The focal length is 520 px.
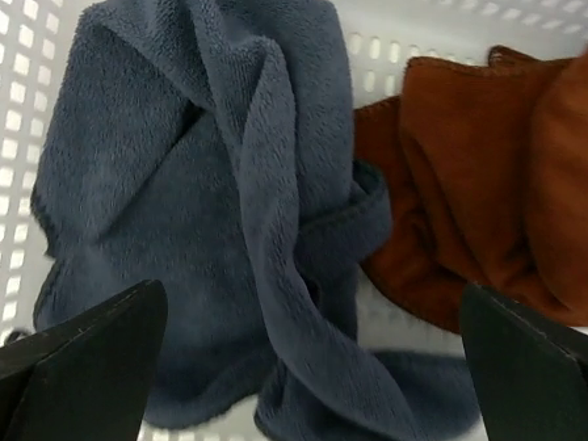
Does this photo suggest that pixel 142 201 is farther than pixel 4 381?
Yes

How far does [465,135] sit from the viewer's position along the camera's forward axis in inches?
8.08

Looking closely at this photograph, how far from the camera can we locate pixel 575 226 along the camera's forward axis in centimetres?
18.2

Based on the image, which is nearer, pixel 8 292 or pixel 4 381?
pixel 4 381

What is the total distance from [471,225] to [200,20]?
126 mm

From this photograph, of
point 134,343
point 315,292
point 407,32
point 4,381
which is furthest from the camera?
point 407,32

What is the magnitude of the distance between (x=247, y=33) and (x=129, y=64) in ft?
0.152

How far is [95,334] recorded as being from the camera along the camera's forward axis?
0.104m

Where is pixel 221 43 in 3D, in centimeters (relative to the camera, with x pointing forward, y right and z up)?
(17.7, -2.5, 6.0)

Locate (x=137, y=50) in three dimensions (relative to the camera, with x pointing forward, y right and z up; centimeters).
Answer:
(18.9, -5.7, 6.2)

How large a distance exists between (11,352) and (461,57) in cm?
21.3

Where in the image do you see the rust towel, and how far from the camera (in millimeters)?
[551, 169], 186 millimeters

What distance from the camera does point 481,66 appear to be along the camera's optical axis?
9.13 inches

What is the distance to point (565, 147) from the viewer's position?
0.608ft

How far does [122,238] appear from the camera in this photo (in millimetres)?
209

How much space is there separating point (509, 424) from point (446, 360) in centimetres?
9.2

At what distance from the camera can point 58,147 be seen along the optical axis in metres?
0.200

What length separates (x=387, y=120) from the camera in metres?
0.218
